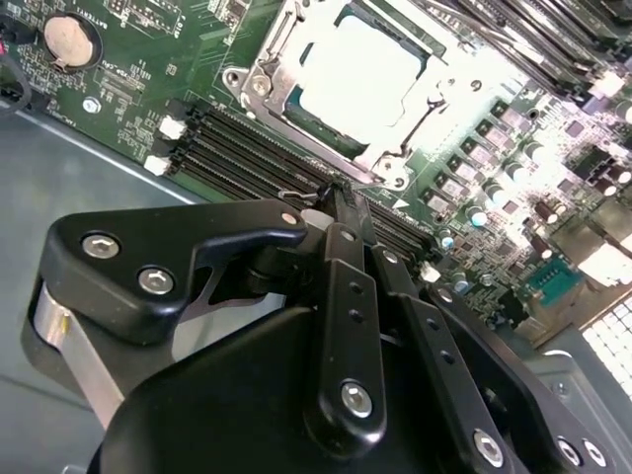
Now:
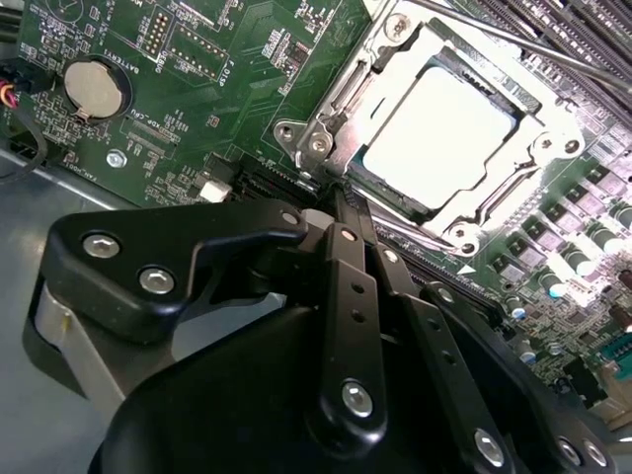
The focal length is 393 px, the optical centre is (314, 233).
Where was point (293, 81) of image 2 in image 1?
[236, 32]
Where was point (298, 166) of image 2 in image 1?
[243, 107]
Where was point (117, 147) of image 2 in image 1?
[91, 95]
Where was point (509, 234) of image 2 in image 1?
[434, 169]
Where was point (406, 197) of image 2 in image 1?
[340, 136]
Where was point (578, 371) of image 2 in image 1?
[508, 300]
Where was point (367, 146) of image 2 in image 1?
[302, 88]
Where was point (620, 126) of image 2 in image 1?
[515, 67]
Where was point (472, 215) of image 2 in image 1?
[398, 151]
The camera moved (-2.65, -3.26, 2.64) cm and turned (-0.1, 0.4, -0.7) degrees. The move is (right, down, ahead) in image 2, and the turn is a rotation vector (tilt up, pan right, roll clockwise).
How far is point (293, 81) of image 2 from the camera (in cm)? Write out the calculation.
Match in image 1: (236, 32)
Lens distortion: small
Without the rotation = (236, 32) rotated by (0.1, -0.4, 0.7) degrees = (236, 30)
Disparity in x = 236 - 293 = -57 px
Pixels from centre = 236 - 314 = -78 px
Depth = (focal length × move right - pixels from centre × move ahead) / disparity = (393 × (-2.65) - (-78) × 2.64) / (-57) = (-1041.45 - (-205.92)) / (-57) = -835.53 / (-57) = 14.7 cm
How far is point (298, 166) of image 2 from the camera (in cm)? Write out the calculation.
Match in image 1: (243, 107)
Lens distortion: small
Without the rotation = (243, 107) rotated by (0.1, -0.4, 0.7) degrees = (242, 105)
Disparity in y = 105 - 166 = -61 px
Pixels from centre = 105 - 233 = -128 px
Depth = (focal length × move down - pixels from centre × move ahead) / disparity = (393 × (-3.26) - (-128) × 2.64) / (-61) = (-1281.18 - (-337.92)) / (-61) = -943.26 / (-61) = 15.5 cm
